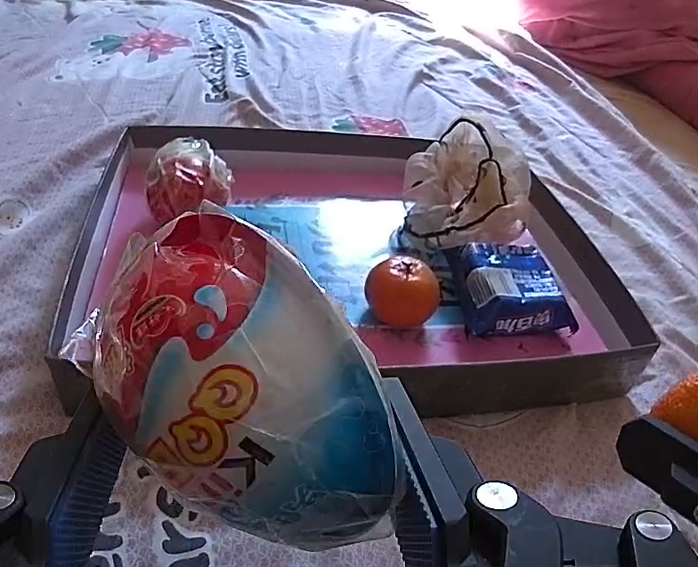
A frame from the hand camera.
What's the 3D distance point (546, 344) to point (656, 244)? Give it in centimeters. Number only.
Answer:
18.2
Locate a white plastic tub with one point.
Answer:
Can't see any white plastic tub.
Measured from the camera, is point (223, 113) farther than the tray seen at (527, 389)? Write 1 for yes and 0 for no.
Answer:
1
